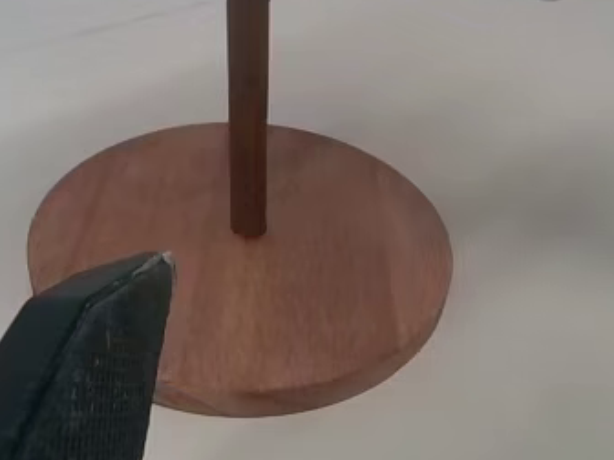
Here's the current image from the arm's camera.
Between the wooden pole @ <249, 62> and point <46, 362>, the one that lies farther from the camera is the wooden pole @ <249, 62>.
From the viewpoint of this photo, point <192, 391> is 189 mm away.
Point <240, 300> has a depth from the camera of 215 mm.
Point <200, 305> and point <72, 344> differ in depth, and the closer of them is point <72, 344>.
